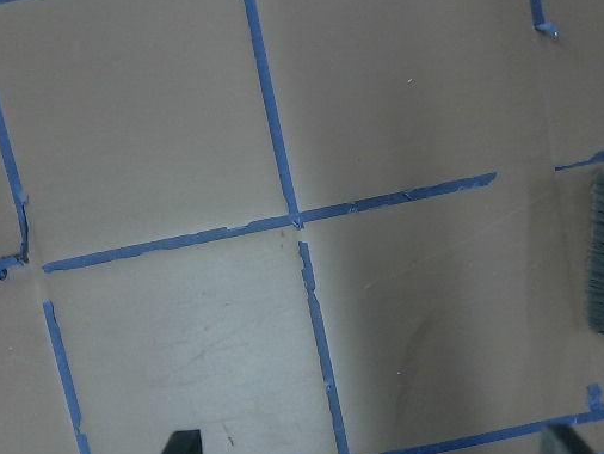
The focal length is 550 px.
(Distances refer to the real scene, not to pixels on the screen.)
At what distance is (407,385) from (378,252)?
12.7 centimetres

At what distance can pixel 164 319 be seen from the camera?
512mm

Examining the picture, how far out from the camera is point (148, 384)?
0.517 meters

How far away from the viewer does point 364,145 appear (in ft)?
1.620

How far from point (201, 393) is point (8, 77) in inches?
13.01

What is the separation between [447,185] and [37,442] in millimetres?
450

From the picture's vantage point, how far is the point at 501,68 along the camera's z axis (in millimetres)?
484

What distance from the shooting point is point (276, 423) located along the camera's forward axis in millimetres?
515

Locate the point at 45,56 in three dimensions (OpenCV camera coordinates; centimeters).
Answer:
(-22.4, -14.9, 49.8)

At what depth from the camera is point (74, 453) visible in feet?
1.721

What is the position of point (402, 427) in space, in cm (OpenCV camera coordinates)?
(9.5, 18.8, 51.1)

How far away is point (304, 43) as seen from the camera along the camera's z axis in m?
0.489

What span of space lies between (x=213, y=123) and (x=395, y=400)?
0.303m

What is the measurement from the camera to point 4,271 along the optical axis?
51.3cm

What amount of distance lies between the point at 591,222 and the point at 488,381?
6.79 inches

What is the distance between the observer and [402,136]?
0.492m

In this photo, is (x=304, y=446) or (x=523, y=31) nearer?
(x=523, y=31)

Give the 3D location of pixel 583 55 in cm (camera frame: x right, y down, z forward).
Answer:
(24.6, -15.0, 48.0)

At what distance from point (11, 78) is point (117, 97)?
95mm
